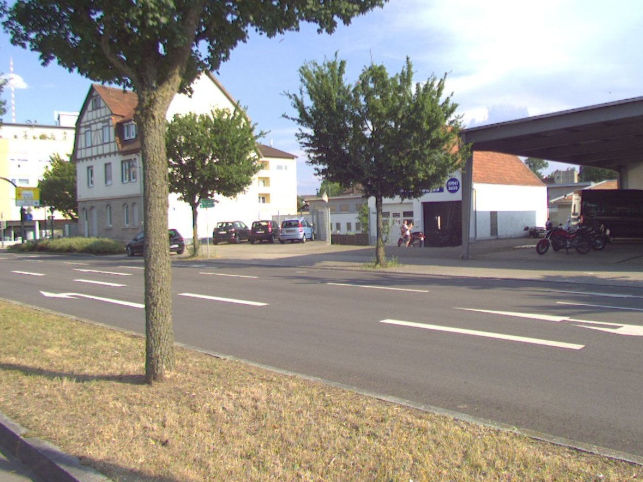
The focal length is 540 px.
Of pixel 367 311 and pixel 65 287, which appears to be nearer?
pixel 367 311

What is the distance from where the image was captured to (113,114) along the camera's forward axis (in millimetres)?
39303

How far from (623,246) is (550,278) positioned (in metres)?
13.5

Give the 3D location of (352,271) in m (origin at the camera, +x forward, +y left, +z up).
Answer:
(18.51, -1.08, -1.00)

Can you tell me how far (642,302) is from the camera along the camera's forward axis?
31.6ft

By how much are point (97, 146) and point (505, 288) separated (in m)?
36.6

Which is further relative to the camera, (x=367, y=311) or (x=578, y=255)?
(x=578, y=255)

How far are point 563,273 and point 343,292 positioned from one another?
6.75m

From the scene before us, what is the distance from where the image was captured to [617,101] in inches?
636

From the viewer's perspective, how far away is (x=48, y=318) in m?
8.97

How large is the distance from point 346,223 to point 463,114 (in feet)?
153

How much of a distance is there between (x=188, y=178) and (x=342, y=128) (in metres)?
11.0

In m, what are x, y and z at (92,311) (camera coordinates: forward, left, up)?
(10.52, 4.23, -1.26)

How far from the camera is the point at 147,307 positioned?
1104 centimetres

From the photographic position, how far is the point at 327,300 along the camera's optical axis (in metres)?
11.3

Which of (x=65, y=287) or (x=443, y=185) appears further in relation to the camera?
(x=443, y=185)

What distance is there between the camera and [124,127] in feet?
128

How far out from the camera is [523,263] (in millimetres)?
18192

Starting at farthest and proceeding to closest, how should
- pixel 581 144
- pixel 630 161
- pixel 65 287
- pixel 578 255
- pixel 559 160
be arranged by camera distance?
1. pixel 630 161
2. pixel 559 160
3. pixel 581 144
4. pixel 578 255
5. pixel 65 287

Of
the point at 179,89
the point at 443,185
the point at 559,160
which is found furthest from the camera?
the point at 559,160

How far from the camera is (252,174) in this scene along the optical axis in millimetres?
27699

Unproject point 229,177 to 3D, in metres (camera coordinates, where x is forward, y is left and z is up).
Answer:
(24.92, 4.12, 2.81)

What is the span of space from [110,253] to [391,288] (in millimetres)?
24997
